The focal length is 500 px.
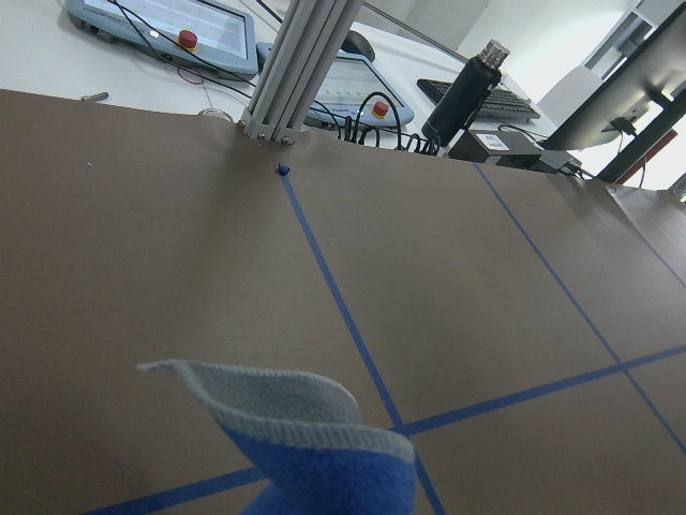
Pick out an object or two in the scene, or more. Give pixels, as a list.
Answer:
- towel (310, 451)

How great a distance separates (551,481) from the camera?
1.536 feet

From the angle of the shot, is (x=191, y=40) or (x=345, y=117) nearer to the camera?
(x=191, y=40)

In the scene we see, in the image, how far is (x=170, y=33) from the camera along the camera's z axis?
2.738 ft

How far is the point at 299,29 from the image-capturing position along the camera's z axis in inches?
20.17

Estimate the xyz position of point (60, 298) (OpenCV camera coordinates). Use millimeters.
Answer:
(-212, 29, 374)

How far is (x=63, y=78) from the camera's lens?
0.691 meters

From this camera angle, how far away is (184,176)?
20.43 inches

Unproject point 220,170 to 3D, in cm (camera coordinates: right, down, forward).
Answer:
(-13.6, -9.9, 54.9)

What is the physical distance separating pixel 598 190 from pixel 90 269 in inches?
38.54

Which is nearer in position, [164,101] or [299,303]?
[299,303]

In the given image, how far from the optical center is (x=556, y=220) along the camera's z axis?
84.9 centimetres

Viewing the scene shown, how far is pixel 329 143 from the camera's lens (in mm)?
687

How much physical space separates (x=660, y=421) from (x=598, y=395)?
97 millimetres

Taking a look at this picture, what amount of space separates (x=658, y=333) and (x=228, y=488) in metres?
0.690

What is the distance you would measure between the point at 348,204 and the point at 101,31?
0.523m

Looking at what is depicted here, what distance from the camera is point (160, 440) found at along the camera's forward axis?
33.9 centimetres

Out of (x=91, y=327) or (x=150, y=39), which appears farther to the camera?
(x=150, y=39)
